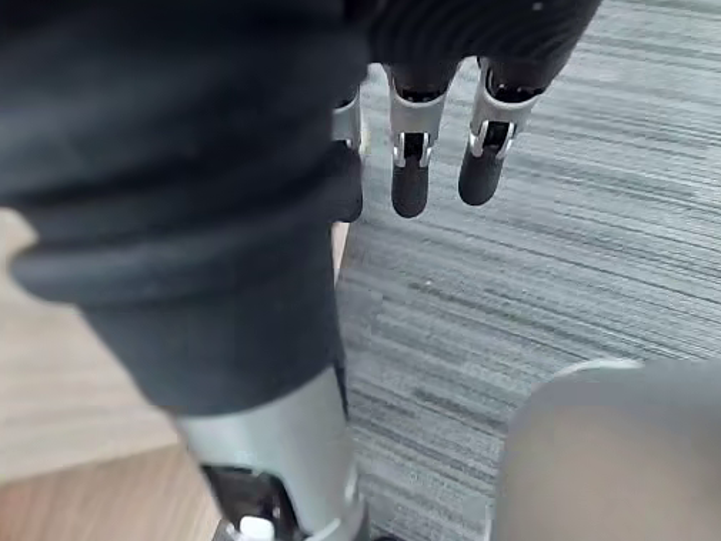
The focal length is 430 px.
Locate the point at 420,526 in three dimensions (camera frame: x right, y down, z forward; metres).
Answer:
(0.081, 0.346, 0.557)

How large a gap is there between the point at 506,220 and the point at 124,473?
66.0 centimetres

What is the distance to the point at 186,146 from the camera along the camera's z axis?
0.038 meters

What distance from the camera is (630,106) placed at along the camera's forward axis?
612 millimetres

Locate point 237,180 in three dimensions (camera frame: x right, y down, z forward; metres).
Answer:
(-0.012, -0.008, 0.042)

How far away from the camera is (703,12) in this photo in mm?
616

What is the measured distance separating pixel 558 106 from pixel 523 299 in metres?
0.283

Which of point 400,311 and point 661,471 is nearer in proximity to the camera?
point 661,471

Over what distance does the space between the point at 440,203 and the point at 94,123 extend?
0.641 metres

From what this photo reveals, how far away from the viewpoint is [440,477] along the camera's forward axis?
564 mm

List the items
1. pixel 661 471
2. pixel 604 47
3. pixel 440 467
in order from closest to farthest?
pixel 661 471
pixel 440 467
pixel 604 47

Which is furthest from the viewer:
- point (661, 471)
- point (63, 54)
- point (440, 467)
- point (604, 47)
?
point (604, 47)

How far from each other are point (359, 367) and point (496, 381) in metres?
0.195

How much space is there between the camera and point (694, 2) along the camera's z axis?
24.50 inches

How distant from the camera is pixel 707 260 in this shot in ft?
1.770

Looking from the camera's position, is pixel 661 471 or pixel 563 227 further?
pixel 563 227

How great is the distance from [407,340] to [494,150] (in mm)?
477

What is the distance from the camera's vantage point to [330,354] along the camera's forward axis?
0.179 ft

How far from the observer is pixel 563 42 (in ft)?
0.288

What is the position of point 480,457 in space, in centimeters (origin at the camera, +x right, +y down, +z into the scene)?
(16.0, 25.0, 55.7)

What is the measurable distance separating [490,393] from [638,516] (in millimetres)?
515

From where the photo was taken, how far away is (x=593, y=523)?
0.298 ft

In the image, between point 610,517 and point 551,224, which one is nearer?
point 610,517
